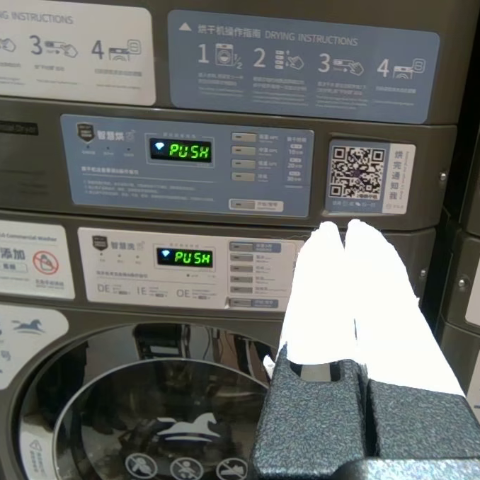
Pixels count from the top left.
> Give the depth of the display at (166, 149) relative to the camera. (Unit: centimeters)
About 52.5 centimetres.
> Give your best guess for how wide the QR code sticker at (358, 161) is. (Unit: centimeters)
6.1 centimetres or so.
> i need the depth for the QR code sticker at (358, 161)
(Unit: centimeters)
About 54.2 centimetres from the camera.
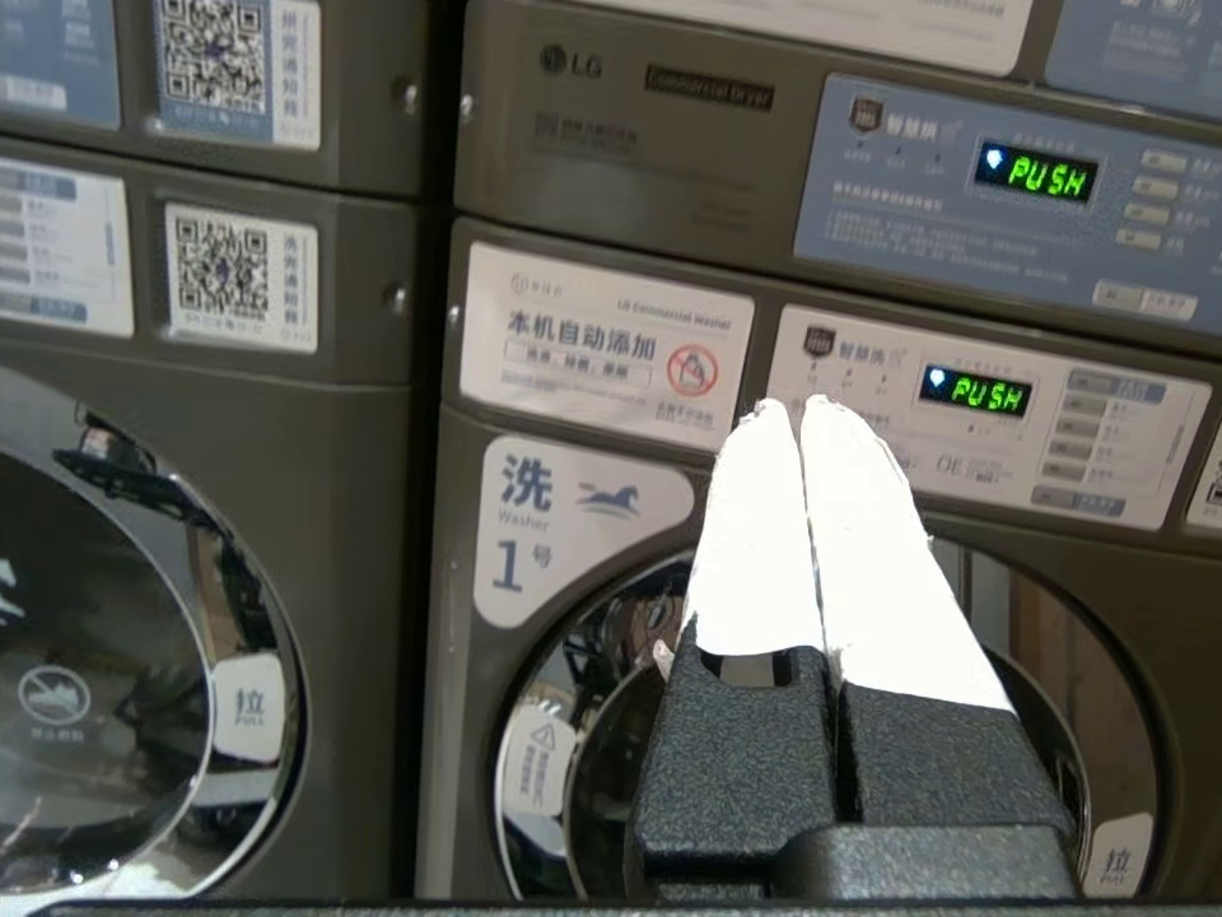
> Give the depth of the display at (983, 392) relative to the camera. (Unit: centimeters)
About 53.4 centimetres.
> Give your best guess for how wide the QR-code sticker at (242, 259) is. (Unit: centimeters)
9.7 centimetres or so.
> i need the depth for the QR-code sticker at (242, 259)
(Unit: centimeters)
About 55.5 centimetres from the camera.
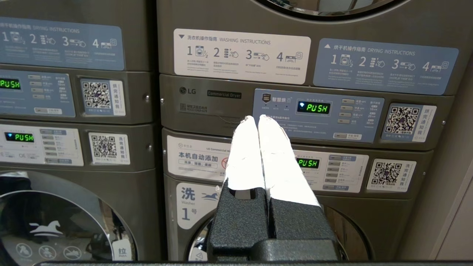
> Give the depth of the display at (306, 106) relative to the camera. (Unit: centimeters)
About 52.8 centimetres.
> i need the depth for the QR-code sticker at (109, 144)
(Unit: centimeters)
About 62.0 centimetres from the camera.
